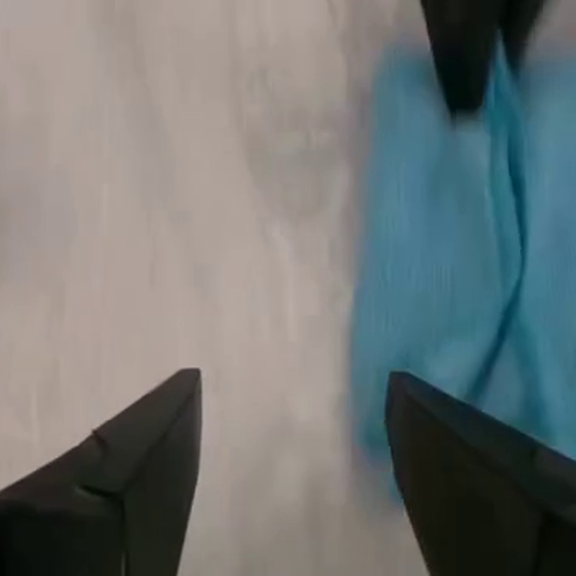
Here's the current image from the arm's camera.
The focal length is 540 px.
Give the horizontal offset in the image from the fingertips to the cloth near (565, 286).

right by 0.087 metres

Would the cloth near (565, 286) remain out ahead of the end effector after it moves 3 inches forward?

no

